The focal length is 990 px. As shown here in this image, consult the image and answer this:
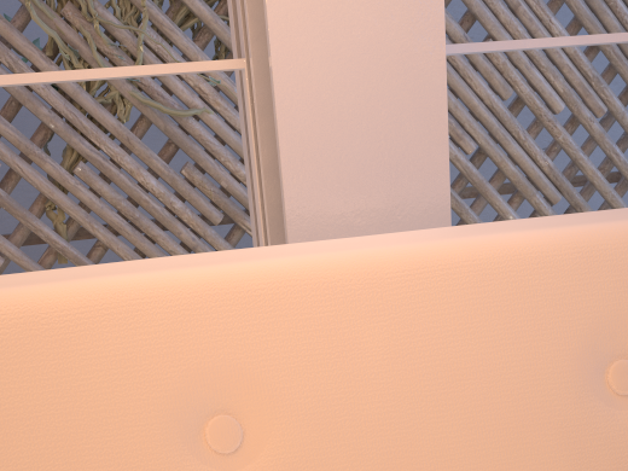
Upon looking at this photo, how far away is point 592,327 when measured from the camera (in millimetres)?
548

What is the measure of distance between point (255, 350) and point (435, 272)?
104mm

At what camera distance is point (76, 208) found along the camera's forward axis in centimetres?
238

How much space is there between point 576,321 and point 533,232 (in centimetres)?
5

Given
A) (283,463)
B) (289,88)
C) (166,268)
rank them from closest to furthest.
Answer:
(283,463) → (166,268) → (289,88)

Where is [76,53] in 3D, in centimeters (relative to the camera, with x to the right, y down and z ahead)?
(-50, -36, 238)

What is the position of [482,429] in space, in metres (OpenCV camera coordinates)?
(0.09, 0.10, 0.52)

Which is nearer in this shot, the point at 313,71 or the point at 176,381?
the point at 176,381

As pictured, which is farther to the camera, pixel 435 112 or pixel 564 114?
pixel 564 114

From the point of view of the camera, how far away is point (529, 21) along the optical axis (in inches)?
109

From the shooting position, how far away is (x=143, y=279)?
1.69 ft

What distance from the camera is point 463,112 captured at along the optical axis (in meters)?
2.70

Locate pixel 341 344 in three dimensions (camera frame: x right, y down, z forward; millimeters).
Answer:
(14, 54, 518)

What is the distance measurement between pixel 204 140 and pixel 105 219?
0.29 m

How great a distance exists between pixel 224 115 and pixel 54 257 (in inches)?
19.9

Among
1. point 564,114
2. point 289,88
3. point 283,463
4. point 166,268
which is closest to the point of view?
point 283,463

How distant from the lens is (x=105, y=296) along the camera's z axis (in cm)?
50

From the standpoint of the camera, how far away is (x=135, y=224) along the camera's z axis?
243cm

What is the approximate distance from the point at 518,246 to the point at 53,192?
1935 millimetres

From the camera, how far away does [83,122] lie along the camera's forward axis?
7.83ft

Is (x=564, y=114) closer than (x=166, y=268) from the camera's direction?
No

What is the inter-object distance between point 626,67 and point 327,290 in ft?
8.24

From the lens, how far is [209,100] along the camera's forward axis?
2.49 metres
